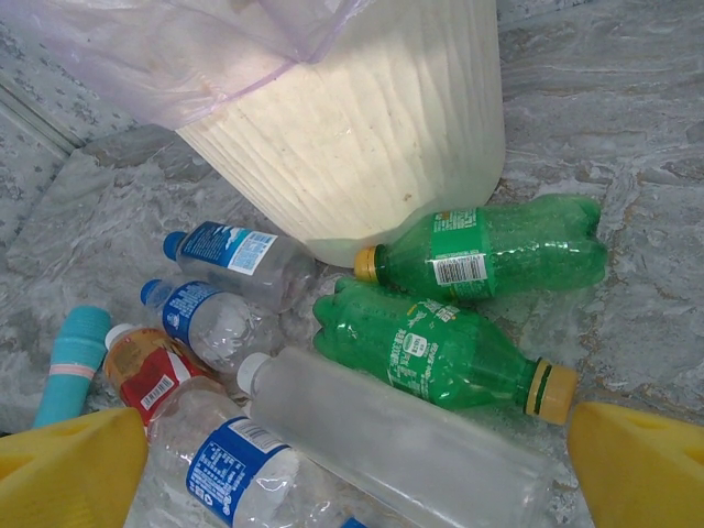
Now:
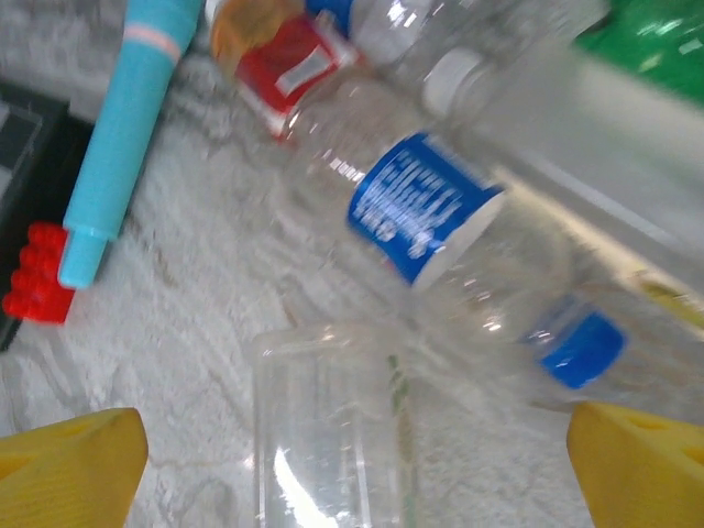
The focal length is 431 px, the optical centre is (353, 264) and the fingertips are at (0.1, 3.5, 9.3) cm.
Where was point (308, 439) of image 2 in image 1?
out of view
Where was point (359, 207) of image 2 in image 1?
[191, 483]
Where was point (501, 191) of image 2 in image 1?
[276, 452]
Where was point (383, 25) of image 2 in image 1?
[208, 346]
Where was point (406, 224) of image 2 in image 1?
[217, 493]
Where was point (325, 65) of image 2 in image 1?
[170, 385]
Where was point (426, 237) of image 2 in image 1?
[228, 499]
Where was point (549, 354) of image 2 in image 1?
out of view
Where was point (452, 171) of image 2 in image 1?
[246, 444]
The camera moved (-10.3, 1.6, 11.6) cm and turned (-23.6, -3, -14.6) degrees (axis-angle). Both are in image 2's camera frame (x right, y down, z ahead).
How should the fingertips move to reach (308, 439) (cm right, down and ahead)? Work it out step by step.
Same point in image 1: out of view, so can't triangulate
Estimated depth ≈ 21.3 cm
Right of the camera = (x − centre x) × depth ÷ focal length = (308 − 353) × 21.3 ÷ 431 = -2.2 cm
Down from the camera = (y − centre y) × depth ÷ focal length = (439 − 264) × 21.3 ÷ 431 = 8.6 cm
Offset = (right, down, depth) − fingertips = (-2.2, 8.6, 21.3) − (0.1, 3.5, 9.3) = (-2.3, 5.1, 12.0) cm
Is that point where the fingertips would close? no
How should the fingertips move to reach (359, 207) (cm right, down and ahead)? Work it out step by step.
Same point in image 1: (191, 483)
Lens distortion: small
Corrected for the turn = (191, 483) rotated by (23.6, 3, 14.6) degrees = (206, 250)
Shift in x = 206 − 359 = -153 px
Pixels from centre = 206 − 353 = -147 px
Depth = (focal length × move right − pixels from centre × move ahead) ÷ shift = (431 × (-10.3) − (-147) × 11.6) ÷ (-153) = (-4439.3 − (-1705.2)) ÷ (-153) = -2734.1 ÷ (-153) = 17.9 cm
Right of the camera = (x − centre x) × depth ÷ focal length = (359 − 353) × 17.9 ÷ 431 = 0.2 cm
Down from the camera = (y − centre y) × depth ÷ focal length = (207 − 264) × 17.9 ÷ 431 = -2.4 cm
Offset = (right, down, depth) − fingertips = (0.2, -2.4, 17.9) − (0.1, 3.5, 9.3) = (0.1, -5.9, 8.6) cm
Is that point where the fingertips would close? no
